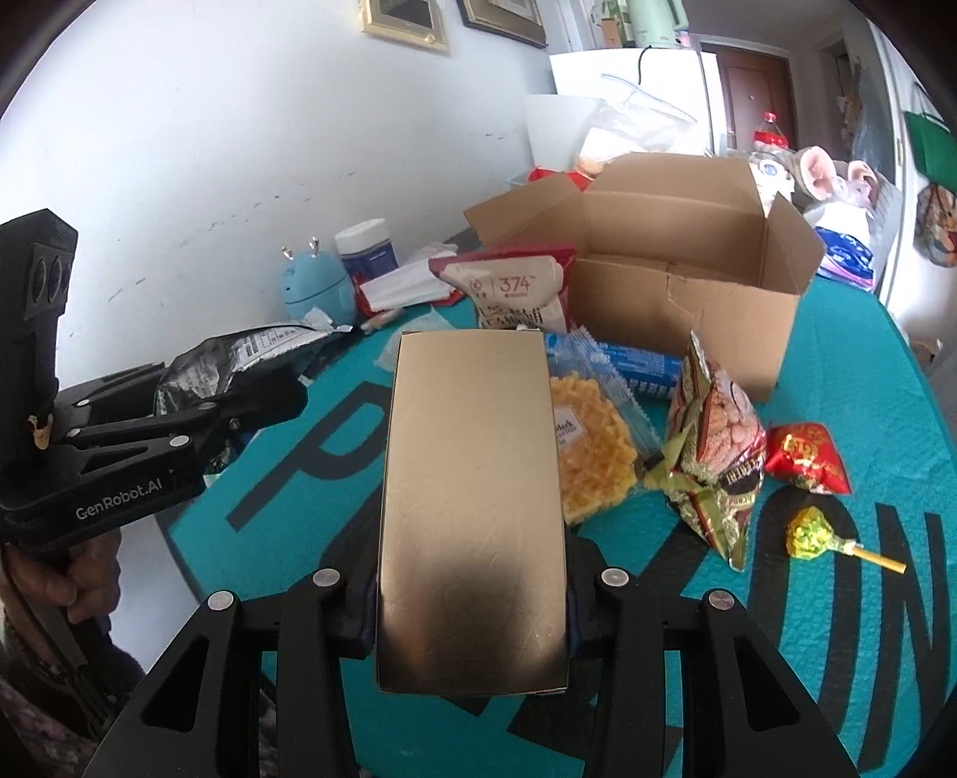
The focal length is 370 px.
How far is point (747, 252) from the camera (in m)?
0.306
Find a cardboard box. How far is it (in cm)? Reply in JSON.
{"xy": [473, 528], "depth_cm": 8.7}
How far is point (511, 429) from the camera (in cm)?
9.9
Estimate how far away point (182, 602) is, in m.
0.174
